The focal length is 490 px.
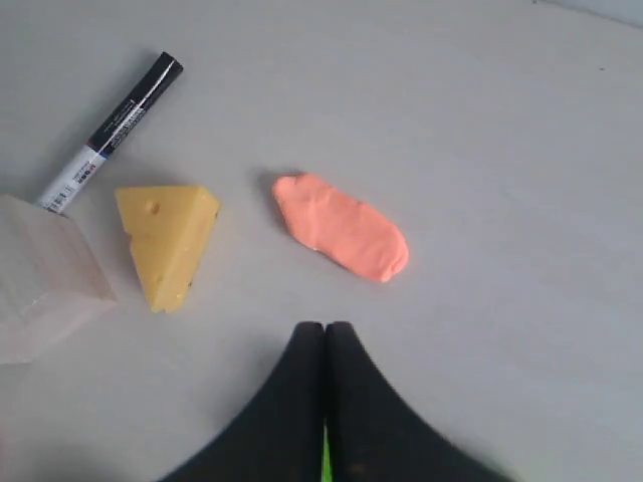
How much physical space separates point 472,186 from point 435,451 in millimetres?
244

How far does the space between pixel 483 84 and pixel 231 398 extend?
240 millimetres

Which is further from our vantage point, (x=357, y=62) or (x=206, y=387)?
(x=357, y=62)

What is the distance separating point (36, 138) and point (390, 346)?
10.86 inches

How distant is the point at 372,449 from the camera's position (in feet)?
0.22

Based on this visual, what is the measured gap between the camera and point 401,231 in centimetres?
29.2

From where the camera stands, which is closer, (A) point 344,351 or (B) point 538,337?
(A) point 344,351

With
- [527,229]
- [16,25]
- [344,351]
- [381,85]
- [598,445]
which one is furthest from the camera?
[16,25]

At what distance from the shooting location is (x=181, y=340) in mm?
292

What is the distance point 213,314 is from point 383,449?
23.8 centimetres

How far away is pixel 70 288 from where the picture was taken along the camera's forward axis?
0.26 metres

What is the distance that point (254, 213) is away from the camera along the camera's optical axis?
12.10 inches

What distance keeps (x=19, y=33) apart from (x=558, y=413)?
43.6 centimetres

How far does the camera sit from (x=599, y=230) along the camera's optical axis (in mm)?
277

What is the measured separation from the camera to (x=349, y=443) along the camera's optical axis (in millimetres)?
69

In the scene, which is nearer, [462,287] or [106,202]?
[462,287]

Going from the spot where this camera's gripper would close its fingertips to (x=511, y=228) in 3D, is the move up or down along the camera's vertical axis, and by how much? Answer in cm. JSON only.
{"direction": "up", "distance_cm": 2.9}

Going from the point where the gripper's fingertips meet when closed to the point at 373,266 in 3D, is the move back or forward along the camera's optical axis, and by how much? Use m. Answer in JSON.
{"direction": "forward", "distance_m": 0.158}

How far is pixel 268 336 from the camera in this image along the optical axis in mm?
285

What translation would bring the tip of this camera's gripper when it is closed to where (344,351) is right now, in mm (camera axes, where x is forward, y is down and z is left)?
(-21, -8, -3)

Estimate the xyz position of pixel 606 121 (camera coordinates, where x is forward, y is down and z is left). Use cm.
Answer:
(29.3, -5.9, -16.8)

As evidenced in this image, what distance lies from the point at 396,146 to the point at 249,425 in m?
0.25

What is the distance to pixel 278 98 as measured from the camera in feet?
1.07

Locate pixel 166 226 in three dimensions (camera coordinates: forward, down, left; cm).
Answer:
(27.5, 0.3, 8.5)

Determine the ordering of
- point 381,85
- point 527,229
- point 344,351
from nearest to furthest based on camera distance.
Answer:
point 344,351
point 527,229
point 381,85

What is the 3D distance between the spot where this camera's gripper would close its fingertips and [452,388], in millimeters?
170

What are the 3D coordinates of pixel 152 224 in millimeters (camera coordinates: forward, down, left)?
(277, 2, 93)
